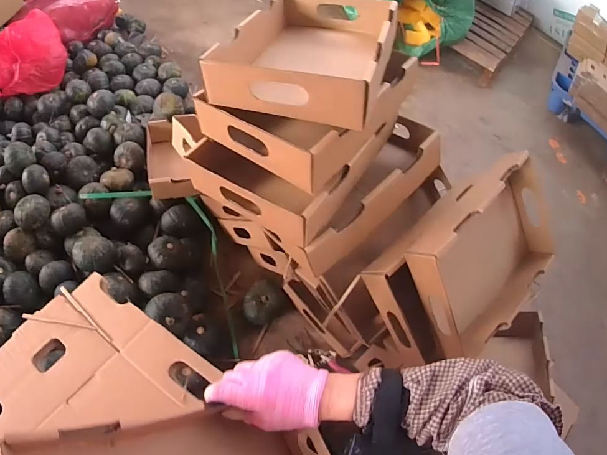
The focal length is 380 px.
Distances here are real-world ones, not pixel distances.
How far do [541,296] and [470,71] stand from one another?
1021 millimetres

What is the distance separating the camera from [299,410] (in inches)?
13.86

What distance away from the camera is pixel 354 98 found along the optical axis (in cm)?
40.8

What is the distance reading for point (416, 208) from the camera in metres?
0.719

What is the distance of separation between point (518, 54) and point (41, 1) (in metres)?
2.526

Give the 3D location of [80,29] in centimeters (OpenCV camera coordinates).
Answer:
(-94.3, -86.9, 129.8)

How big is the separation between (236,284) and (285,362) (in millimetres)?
538

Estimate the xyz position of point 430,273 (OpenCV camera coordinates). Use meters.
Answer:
(0.179, 0.067, 0.513)

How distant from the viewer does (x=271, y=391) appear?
351 millimetres

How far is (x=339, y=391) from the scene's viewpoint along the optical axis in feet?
1.206

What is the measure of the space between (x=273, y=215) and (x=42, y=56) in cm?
121.3

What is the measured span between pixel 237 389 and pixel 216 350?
0.459m

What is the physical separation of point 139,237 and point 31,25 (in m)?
1.031

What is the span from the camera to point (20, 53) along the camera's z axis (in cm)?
102.6

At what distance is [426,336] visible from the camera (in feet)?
1.999

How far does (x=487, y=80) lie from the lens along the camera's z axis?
1.497m

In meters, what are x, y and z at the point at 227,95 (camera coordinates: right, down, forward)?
(-0.094, -0.169, 0.464)

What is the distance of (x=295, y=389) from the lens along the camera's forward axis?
0.359 metres
